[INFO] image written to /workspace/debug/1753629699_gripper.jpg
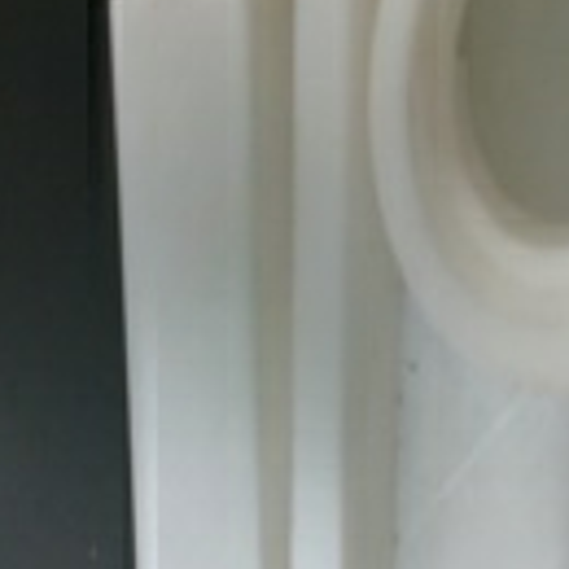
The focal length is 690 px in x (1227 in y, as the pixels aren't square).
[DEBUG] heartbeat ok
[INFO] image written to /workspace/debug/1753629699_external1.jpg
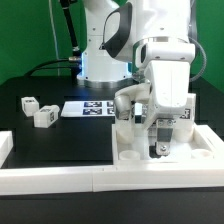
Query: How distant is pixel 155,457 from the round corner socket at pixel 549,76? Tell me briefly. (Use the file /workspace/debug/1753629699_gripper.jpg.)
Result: About 5.9 cm, straight-line.
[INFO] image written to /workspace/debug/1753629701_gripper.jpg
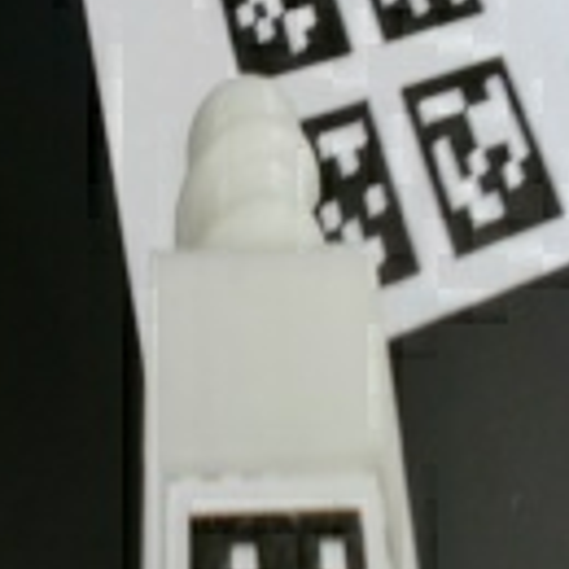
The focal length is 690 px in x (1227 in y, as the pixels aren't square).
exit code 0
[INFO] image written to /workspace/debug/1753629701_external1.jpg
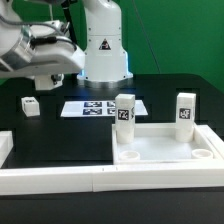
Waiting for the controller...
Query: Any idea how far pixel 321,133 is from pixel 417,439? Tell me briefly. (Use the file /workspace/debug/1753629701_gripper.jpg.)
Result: They're about 7.5 cm apart.
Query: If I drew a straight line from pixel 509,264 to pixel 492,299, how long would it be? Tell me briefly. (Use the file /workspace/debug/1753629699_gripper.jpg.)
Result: It comes to 0.5 cm.
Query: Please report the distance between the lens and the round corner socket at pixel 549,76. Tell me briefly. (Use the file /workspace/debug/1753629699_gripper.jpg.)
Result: I'd estimate 9.2 cm.
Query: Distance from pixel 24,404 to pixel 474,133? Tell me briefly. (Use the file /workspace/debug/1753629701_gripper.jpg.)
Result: Just about 17.5 cm.
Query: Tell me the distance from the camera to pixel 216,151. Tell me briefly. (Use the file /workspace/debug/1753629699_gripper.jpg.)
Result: About 8.6 cm.
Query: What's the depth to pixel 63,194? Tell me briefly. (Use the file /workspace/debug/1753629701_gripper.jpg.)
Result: Roughly 23.1 cm.
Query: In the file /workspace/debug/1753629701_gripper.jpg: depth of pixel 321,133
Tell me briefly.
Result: 25.9 cm from the camera.
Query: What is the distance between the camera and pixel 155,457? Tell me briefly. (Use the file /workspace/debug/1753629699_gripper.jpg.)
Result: 9.5 cm from the camera.
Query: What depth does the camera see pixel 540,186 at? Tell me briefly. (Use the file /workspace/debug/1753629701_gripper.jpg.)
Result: Maybe 27.0 cm.
